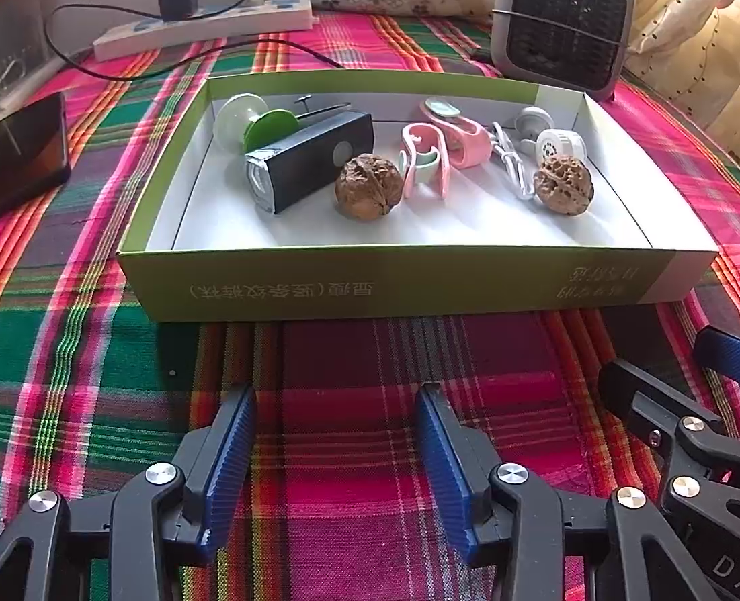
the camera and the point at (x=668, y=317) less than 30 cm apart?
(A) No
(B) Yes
B
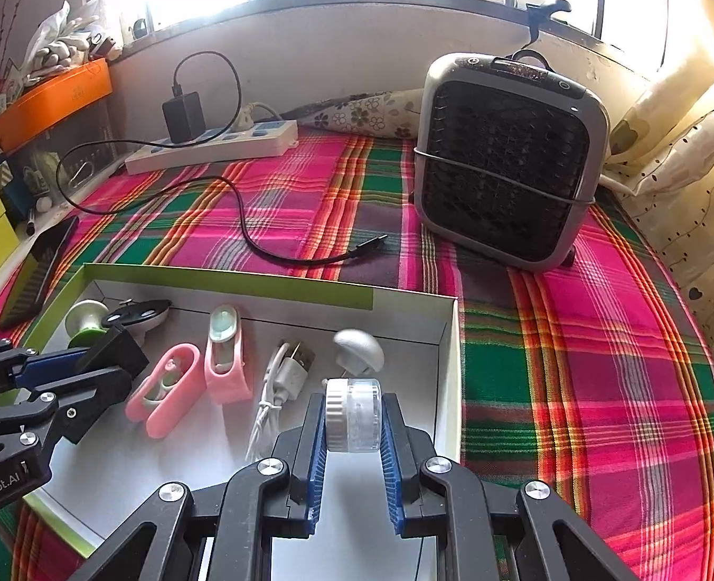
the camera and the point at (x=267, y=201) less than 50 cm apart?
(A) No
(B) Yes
B
